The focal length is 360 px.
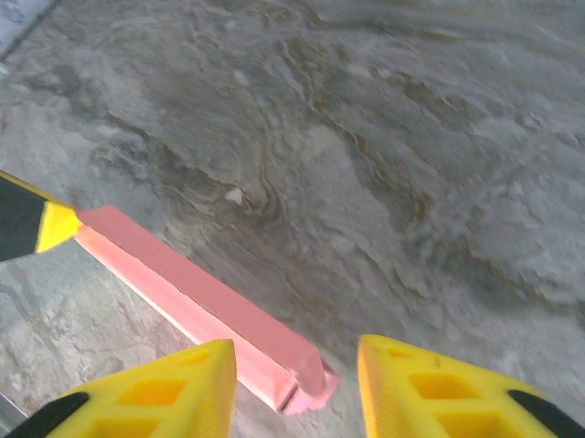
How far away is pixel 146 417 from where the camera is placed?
5.8 centimetres

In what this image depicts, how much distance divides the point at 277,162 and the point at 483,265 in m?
0.236

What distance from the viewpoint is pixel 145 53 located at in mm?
537

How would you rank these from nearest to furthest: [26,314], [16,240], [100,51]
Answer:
1. [16,240]
2. [26,314]
3. [100,51]

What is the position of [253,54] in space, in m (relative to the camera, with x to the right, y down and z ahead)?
(-0.055, -0.229, 0.491)

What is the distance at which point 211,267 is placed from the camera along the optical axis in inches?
14.71

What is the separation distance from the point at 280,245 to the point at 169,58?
34.8 centimetres

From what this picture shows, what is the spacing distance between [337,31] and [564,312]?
413mm

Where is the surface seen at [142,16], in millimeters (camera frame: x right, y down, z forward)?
(-247, -331, 576)

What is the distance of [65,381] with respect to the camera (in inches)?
13.95

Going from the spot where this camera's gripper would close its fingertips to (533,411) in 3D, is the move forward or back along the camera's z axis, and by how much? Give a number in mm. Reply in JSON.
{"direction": "back", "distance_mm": 37}

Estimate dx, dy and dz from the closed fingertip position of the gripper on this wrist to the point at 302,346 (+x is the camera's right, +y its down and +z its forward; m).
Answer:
(0.003, 0.032, 0.094)

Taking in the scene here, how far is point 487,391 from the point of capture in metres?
0.063

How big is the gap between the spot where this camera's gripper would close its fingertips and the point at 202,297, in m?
0.131

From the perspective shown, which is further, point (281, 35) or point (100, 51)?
point (100, 51)

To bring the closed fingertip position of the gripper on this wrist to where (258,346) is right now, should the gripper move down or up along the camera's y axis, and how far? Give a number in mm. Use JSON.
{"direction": "down", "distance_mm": 30}

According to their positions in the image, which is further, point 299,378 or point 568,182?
point 568,182

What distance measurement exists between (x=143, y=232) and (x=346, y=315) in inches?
7.49

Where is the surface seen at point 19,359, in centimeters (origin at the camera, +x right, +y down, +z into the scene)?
(-29.0, 14.9, 37.3)

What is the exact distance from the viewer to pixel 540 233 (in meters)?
0.324

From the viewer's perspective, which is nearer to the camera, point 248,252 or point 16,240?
point 16,240

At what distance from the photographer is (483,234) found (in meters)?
0.333

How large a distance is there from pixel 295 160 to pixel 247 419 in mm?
265

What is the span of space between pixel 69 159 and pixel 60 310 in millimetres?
208

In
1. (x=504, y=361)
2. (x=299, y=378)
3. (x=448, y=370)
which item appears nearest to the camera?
(x=448, y=370)

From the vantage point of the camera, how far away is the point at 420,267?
0.333m

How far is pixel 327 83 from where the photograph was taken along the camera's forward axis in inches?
17.45
